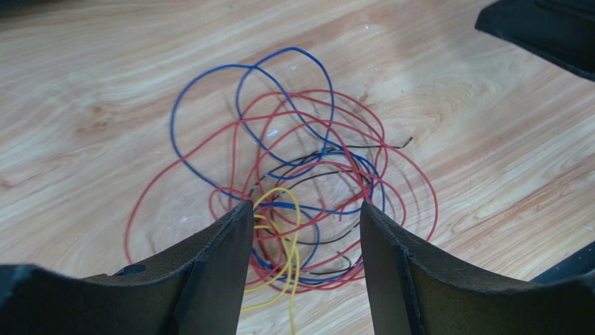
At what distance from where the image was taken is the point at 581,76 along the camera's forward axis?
0.158 m

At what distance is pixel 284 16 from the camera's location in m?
0.252

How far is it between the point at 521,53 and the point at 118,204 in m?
0.353

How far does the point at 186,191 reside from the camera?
242mm

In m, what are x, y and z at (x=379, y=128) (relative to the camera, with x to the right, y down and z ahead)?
(0.067, -0.032, 0.261)

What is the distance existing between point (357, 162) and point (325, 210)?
47 mm

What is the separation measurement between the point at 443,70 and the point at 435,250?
0.223 metres

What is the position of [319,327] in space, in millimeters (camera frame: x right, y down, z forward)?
(17, 126, 253)

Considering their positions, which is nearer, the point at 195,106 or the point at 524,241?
the point at 195,106

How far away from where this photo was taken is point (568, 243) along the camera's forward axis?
0.281 meters

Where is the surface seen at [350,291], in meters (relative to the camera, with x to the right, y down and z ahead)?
(0.043, 0.099, 0.256)

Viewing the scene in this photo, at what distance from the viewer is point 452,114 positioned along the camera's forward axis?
26.9cm

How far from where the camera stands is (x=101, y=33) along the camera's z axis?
235mm

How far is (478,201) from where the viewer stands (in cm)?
27.1

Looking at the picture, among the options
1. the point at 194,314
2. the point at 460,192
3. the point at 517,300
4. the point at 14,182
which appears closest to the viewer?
the point at 517,300

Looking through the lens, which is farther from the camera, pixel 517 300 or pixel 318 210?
pixel 318 210

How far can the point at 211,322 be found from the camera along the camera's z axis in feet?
0.280

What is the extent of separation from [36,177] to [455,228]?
0.321 m

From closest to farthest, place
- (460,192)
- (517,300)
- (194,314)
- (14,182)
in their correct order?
(517,300) → (194,314) → (14,182) → (460,192)

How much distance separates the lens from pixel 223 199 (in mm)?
245

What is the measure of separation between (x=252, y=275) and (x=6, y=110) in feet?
0.676

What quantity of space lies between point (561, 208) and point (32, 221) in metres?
0.425
